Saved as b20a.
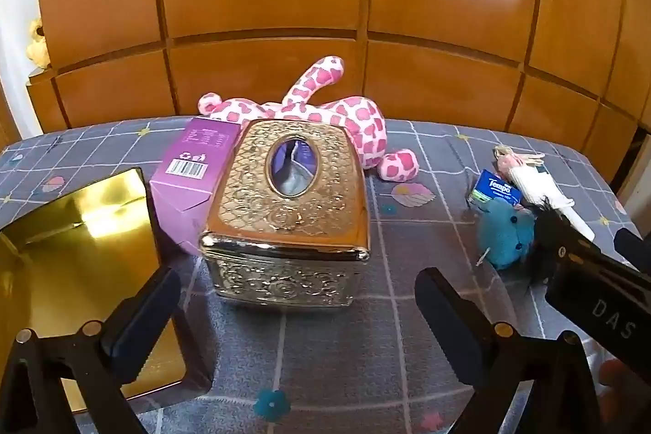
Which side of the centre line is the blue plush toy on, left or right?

Right.

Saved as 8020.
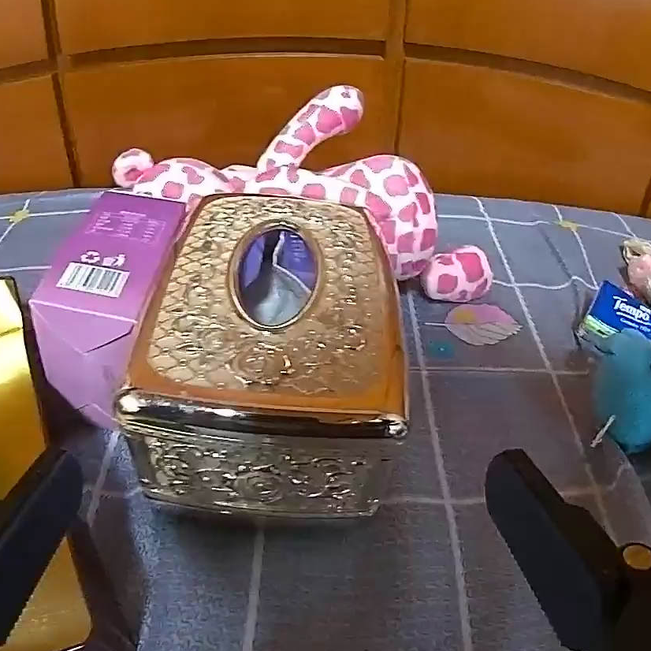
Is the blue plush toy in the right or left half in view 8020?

Right.

